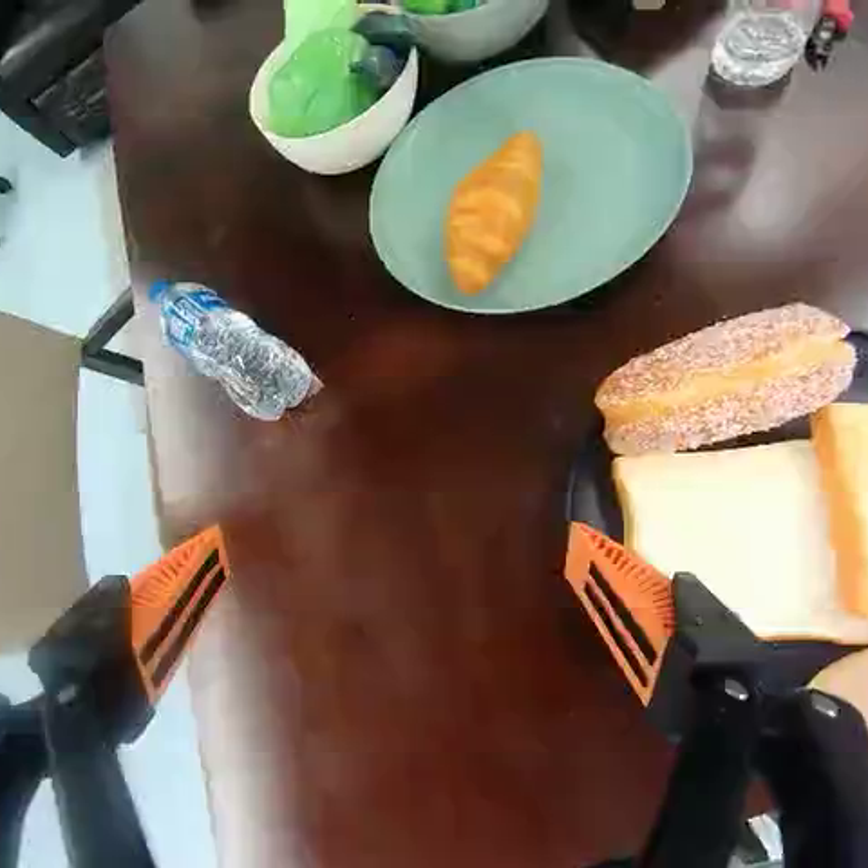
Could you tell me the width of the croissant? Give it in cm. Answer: ~7 centimetres
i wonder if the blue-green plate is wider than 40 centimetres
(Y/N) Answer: N
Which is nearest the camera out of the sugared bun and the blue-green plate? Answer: the sugared bun
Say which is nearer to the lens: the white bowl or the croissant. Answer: the croissant
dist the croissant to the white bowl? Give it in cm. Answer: ~16 centimetres
